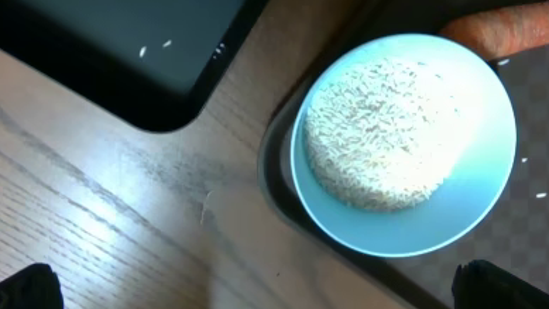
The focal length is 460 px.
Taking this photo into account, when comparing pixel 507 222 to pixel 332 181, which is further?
pixel 507 222

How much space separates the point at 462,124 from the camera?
0.904 ft

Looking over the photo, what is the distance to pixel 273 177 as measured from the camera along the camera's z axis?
28.5 centimetres

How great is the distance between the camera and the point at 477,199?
0.855 feet

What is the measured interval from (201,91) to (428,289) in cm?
20.2

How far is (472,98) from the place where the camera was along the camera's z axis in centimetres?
26.4

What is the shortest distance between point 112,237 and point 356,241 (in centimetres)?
15.2

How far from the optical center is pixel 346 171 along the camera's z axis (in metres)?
0.278

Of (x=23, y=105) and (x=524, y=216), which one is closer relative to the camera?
(x=23, y=105)

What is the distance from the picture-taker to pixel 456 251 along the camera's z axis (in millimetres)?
313

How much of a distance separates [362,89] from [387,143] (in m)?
0.035

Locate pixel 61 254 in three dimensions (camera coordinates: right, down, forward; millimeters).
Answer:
(-136, 64, 290)

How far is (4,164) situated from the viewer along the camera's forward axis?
27.1cm

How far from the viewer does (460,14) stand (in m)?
0.271

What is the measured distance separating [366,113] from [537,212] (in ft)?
0.463

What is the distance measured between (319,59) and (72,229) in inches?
7.33

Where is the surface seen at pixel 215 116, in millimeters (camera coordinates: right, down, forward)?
(-36, -23, 277)

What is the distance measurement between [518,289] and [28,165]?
0.892ft

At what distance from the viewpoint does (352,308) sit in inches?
12.65

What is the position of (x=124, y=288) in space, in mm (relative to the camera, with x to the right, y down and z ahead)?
(-98, 87, 301)
